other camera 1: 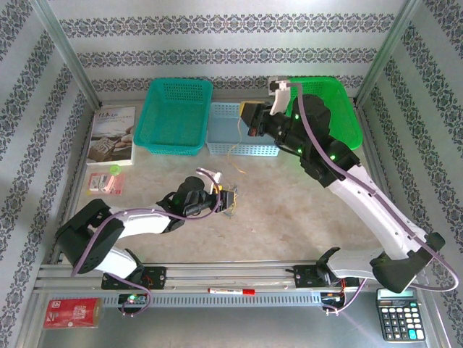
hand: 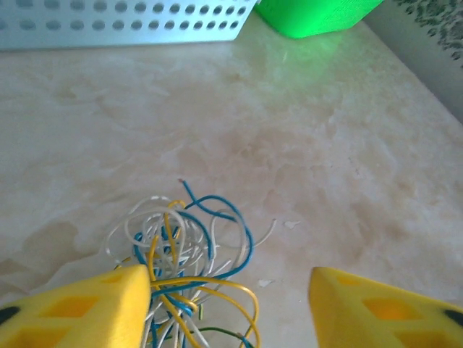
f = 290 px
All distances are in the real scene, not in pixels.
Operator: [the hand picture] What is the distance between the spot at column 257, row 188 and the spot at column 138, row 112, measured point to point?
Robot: ~10.8 cm
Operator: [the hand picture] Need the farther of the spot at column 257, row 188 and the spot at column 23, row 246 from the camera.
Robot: the spot at column 257, row 188
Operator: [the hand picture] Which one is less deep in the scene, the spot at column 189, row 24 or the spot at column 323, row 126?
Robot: the spot at column 189, row 24
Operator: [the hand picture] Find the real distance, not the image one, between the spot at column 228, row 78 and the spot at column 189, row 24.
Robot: ~5.9 cm
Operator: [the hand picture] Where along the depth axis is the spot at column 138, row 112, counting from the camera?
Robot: ~21.2 cm
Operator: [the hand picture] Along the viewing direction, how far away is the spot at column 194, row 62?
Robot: ~26.6 cm
